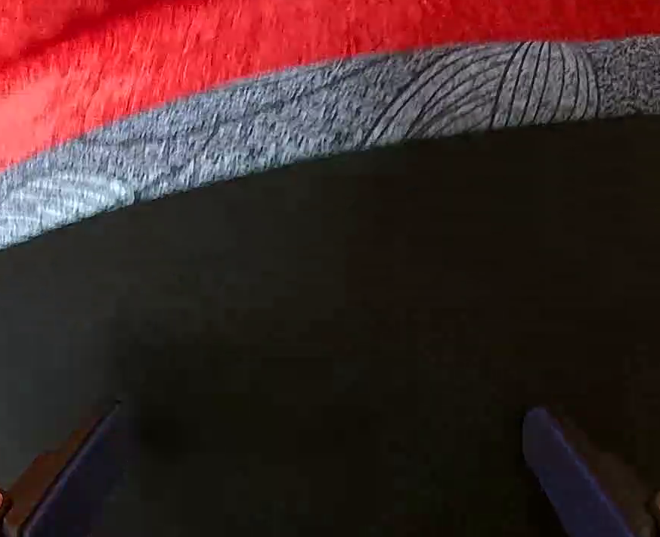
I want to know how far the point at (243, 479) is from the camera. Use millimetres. 127 millimetres
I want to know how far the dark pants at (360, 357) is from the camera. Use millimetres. 133 millimetres
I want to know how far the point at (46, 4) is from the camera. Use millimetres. 149 millimetres
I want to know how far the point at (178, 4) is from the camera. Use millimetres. 171 millimetres
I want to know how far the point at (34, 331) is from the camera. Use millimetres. 155 millimetres
